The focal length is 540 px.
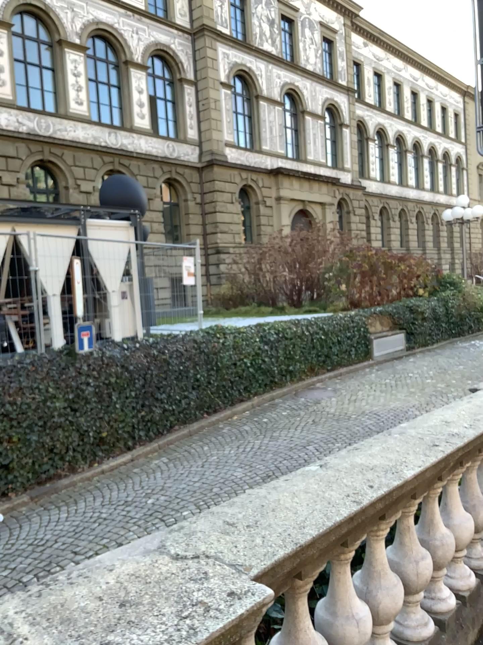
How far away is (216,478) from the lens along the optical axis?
174 centimetres

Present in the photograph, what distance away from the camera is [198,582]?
44.6 inches

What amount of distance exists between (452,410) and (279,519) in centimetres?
147

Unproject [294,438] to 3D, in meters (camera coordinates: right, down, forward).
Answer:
(0.22, 0.50, 2.18)

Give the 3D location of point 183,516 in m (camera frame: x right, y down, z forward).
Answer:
(-0.15, 0.54, 1.45)

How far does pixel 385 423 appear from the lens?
2.39 metres

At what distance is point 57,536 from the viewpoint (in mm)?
1390

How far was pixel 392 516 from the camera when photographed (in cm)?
191

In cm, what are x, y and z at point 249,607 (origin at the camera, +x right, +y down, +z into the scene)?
(2, 59, 108)

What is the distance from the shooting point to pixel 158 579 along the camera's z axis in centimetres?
114

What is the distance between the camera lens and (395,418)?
2.49 m

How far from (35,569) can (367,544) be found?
121 centimetres

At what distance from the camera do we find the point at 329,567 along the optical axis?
5.91ft

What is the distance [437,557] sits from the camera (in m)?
2.45
